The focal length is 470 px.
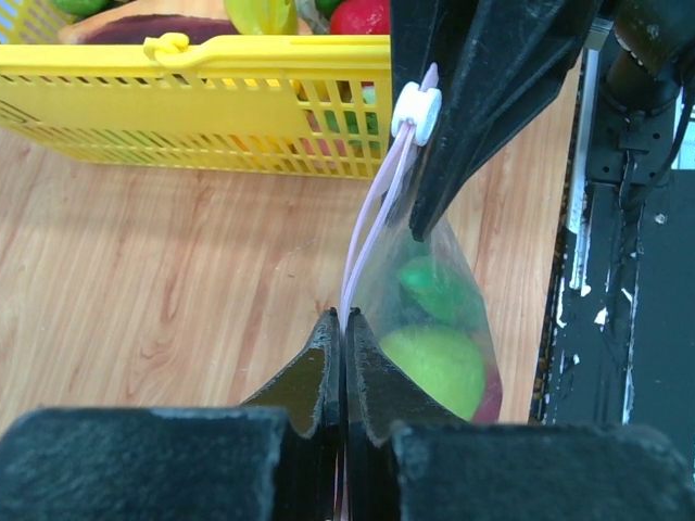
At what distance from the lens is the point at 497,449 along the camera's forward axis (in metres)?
0.033

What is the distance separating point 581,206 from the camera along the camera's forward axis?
44.1cm

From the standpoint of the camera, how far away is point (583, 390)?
1.309 ft

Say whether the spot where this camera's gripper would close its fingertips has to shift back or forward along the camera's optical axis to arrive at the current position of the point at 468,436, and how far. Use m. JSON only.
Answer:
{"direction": "back", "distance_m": 0.116}

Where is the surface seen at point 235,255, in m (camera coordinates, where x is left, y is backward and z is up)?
(0.116, -0.486, 0.005)

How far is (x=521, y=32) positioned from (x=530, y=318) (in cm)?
34.5

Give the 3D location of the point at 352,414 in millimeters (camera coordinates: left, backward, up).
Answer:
(-1, -74, -24)

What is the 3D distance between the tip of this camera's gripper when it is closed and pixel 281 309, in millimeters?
322

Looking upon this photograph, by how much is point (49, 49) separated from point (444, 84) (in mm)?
270

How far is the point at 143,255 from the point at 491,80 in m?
0.460

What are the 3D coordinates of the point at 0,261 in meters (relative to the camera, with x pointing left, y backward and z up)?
(0.400, -0.535, -0.001)

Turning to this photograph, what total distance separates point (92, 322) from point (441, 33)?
487 millimetres

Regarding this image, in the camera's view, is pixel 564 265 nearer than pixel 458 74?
No

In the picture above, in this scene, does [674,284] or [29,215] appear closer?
[674,284]

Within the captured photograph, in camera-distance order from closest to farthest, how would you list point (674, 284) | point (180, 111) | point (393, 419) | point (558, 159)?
point (393, 419) → point (180, 111) → point (674, 284) → point (558, 159)

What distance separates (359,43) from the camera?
0.241 metres

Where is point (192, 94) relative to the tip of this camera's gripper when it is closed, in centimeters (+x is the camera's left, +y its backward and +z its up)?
(10.7, -18.0, 13.5)

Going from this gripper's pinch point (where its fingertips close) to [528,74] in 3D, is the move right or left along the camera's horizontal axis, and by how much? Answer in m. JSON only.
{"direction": "right", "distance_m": 0.058}

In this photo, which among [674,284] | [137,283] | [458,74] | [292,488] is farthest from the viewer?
[137,283]

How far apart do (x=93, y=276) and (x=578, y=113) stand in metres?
0.535

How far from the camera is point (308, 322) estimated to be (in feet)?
1.494

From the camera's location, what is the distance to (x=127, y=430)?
33 millimetres

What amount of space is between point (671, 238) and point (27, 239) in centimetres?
67.0

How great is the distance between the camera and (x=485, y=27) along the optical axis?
0.122 meters

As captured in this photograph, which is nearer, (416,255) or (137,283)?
(416,255)

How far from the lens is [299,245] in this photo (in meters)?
0.478

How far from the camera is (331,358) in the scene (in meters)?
0.104
